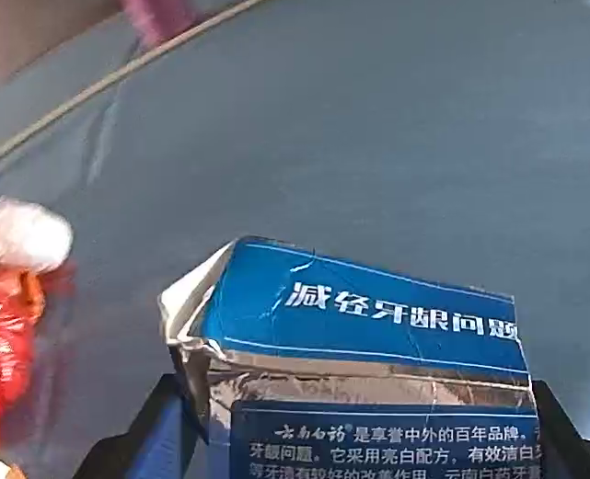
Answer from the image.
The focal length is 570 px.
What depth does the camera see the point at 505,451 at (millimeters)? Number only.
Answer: 96
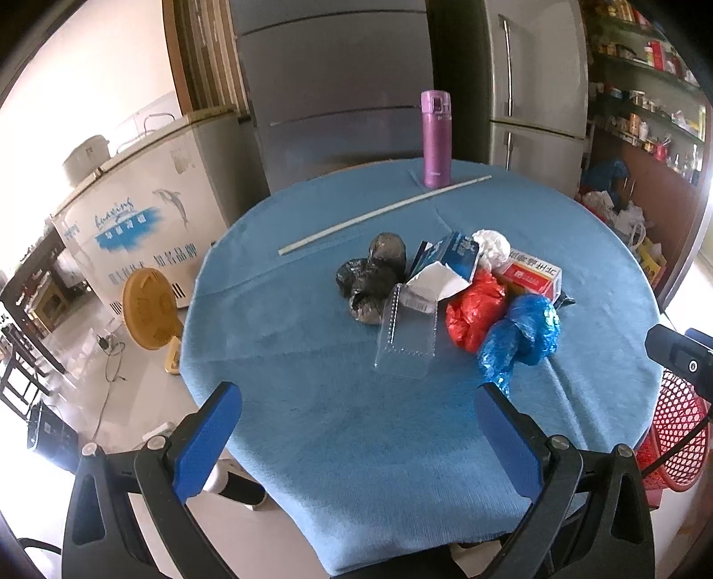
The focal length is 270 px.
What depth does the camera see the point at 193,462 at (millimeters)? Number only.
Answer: 64
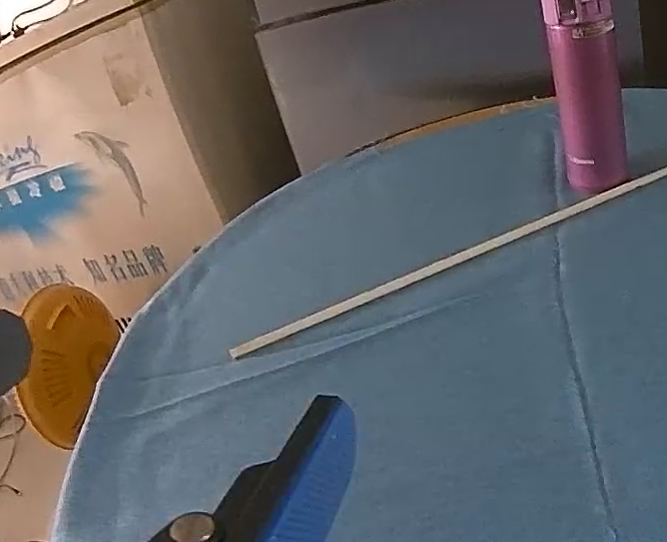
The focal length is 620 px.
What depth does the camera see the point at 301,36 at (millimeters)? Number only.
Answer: 885
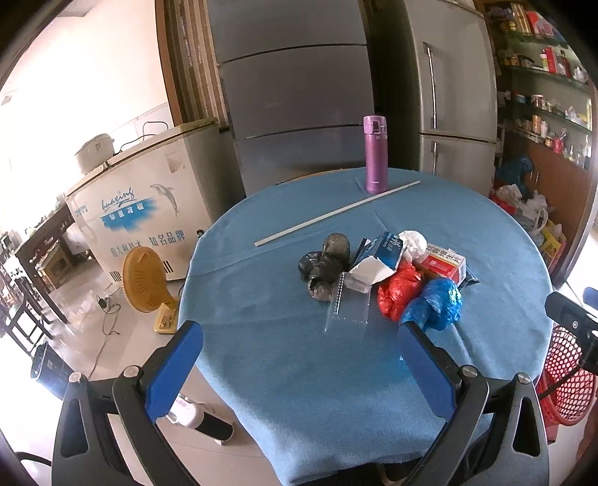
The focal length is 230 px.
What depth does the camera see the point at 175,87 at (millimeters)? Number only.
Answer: 1099
